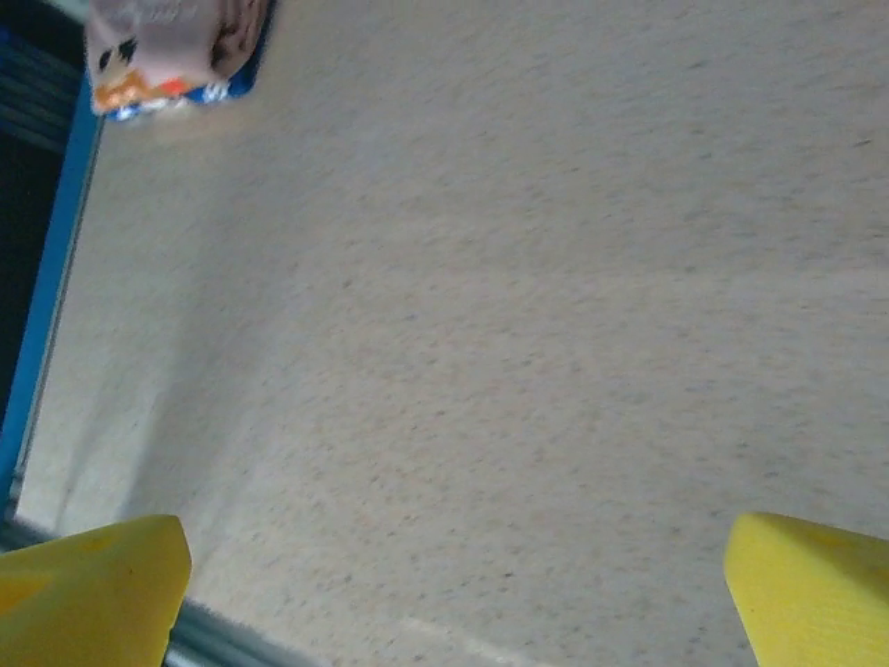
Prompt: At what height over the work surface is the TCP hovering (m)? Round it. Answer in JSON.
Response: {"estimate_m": 0.24}

